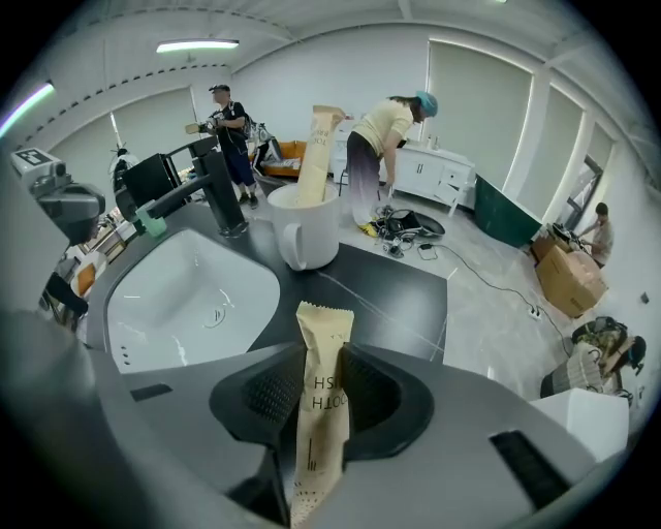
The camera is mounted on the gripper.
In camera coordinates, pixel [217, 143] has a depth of 0.186 m.
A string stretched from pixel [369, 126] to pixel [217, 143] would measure 1.147 m.
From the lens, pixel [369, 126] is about 0.873 m away.
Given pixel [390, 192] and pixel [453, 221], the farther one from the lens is pixel [390, 192].
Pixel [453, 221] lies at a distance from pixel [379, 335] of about 2.407 m.
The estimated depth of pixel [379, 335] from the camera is 0.152 m.
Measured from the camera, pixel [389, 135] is 0.848 m away.
